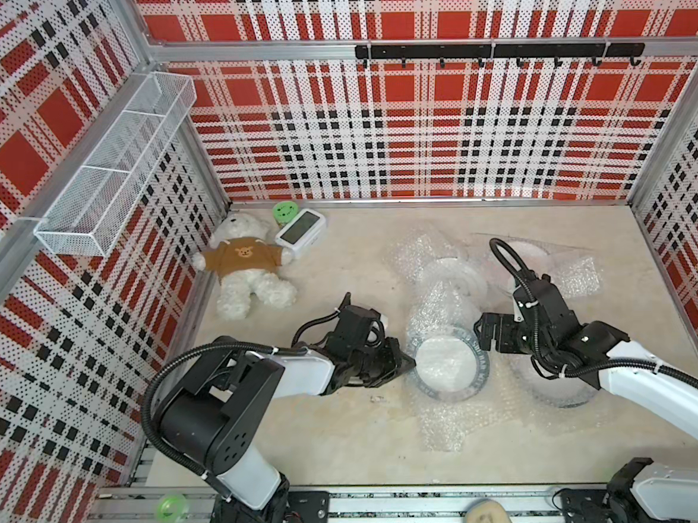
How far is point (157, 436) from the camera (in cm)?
47.1
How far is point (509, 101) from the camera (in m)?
1.051
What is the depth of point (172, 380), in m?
0.930
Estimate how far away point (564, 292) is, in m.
0.999
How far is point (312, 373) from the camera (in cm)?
64.7
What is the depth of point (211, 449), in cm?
44.9
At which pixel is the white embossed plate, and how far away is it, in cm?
(448, 289), 93.2 cm
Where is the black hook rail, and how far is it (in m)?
(632, 51), 0.895 m
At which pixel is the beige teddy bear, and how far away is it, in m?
(241, 253), 1.015 m
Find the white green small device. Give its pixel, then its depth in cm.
(303, 229), 111.3 cm
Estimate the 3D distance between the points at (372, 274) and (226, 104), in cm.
53.4
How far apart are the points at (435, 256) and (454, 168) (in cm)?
31.2
